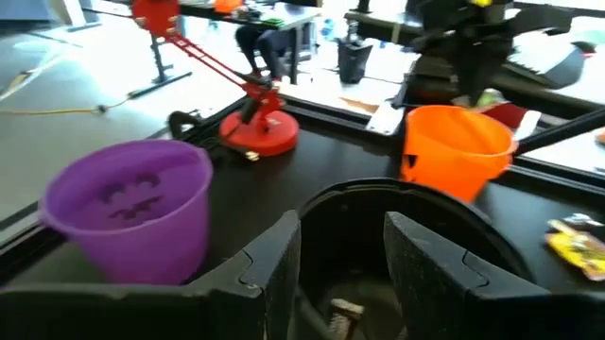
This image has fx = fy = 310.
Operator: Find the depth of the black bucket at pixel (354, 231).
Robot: 0.31 m
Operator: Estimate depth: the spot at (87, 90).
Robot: 2.58 m
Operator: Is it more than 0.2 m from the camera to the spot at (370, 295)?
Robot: Yes
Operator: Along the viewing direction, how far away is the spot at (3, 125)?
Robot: 2.11 m
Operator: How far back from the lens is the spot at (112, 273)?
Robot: 0.29 m
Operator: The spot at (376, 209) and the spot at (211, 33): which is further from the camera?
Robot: The spot at (211, 33)
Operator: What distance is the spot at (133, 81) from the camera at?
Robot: 2.77 m
